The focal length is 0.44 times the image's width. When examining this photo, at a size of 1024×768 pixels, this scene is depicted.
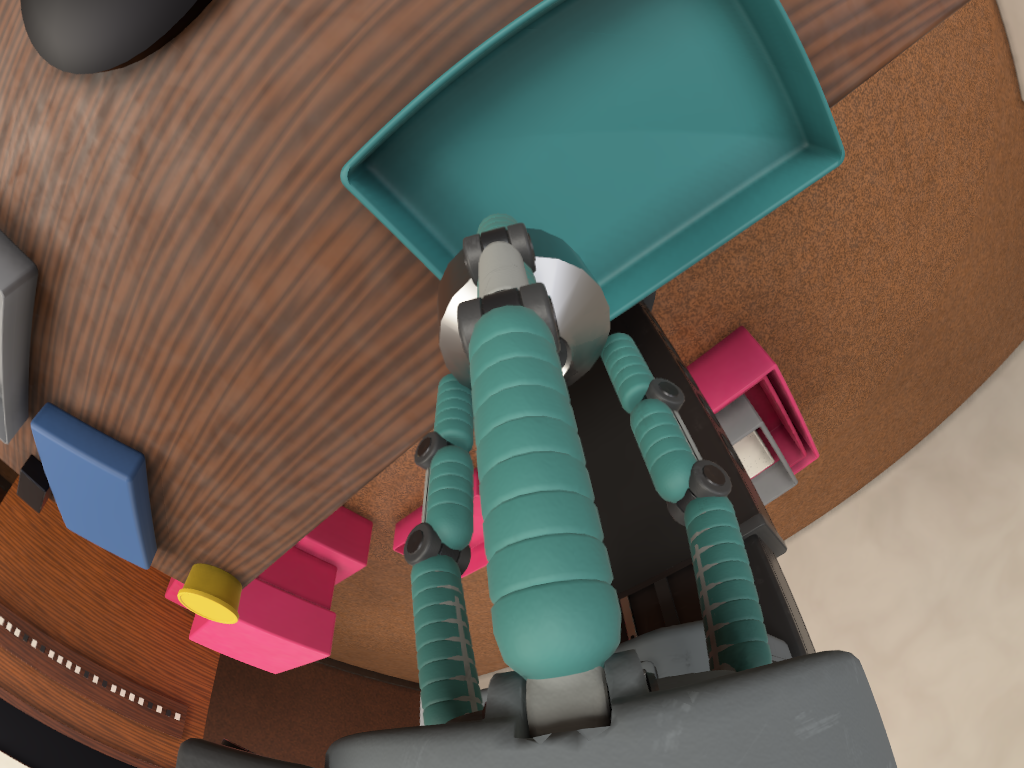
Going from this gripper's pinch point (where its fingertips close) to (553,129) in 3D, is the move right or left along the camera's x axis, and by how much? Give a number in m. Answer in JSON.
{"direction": "right", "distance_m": 0.022}

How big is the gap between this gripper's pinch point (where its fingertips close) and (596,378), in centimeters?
59.7

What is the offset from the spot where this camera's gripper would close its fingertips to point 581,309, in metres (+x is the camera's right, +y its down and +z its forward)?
(0.020, -0.012, -0.010)

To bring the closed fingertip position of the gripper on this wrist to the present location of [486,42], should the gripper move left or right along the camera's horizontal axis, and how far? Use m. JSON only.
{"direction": "left", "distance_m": 0.020}

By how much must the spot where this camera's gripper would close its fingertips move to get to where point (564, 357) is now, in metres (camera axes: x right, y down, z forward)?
(0.018, 0.004, 0.031)

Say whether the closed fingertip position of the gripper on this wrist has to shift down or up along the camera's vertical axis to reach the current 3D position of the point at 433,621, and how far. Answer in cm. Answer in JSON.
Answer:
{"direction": "down", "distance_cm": 8.2}

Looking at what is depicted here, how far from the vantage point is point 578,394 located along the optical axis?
0.767 meters

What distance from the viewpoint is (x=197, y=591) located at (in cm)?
54.4

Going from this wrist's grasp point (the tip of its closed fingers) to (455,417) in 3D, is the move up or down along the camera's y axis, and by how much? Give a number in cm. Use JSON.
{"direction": "down", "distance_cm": 2.9}

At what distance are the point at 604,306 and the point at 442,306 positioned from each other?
63 mm

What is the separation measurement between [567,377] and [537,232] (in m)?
0.061

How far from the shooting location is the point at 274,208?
0.956 feet

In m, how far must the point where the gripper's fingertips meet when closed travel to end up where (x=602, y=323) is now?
0.031

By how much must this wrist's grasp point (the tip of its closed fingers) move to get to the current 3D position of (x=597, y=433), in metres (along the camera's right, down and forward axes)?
(0.124, 0.092, 0.502)

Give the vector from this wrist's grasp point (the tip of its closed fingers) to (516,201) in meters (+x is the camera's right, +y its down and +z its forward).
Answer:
(-0.003, -0.113, 0.128)

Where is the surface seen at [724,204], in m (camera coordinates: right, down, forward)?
(0.164, -0.139, 0.304)

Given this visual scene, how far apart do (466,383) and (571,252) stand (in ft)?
0.225

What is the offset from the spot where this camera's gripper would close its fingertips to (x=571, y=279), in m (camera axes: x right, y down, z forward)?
(0.016, -0.022, -0.014)

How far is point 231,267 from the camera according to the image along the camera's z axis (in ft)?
1.033

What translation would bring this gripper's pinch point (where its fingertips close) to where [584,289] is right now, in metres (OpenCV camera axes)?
(0.021, -0.019, -0.010)
